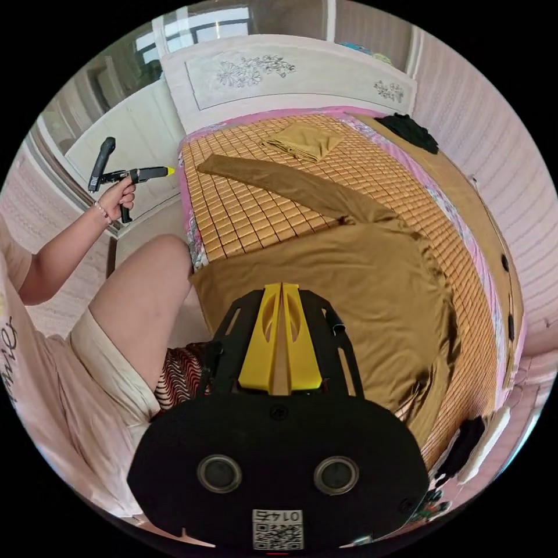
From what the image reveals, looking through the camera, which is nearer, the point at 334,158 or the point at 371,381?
the point at 371,381

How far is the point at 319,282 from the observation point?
340mm

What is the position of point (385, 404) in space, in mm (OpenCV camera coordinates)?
(235, 267, 260)

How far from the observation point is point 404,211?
0.411 meters

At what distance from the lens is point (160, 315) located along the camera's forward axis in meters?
0.266

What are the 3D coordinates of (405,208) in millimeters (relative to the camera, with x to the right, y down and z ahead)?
(422, -258, 415)

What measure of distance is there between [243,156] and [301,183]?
26.3cm

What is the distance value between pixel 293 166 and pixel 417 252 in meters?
0.470

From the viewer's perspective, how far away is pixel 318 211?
0.394 m

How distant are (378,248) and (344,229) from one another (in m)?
0.102

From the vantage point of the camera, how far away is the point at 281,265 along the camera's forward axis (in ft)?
1.147

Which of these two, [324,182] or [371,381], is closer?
[371,381]

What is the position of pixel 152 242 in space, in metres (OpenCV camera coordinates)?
(-0.286, -0.097, 0.293)

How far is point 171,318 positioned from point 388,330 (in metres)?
0.472

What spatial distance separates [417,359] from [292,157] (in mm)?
717

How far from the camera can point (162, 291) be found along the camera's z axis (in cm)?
27.7

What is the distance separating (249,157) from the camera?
0.471 meters

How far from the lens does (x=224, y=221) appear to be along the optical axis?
386mm

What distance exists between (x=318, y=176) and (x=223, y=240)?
0.350 meters

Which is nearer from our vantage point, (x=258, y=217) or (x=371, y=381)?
(x=371, y=381)

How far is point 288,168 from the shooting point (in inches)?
17.56
